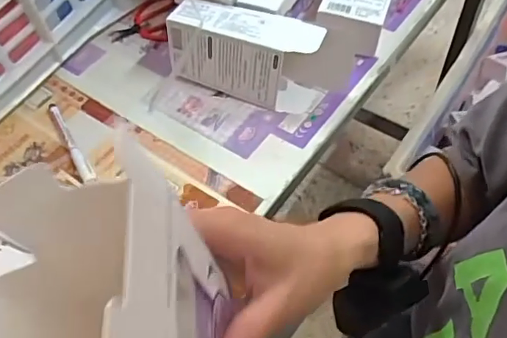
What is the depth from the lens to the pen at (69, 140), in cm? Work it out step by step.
Edge pixels: (52, 103), (89, 181)
True size across the line of sight ≈ 10.5 cm
Size in the image = √((89 − 52)² + (181 − 103)²) = 86 px
Focal length ≈ 500 px
Depth = focal length × true size / size in the image = 500 × 10.5 / 86 = 61.0 cm
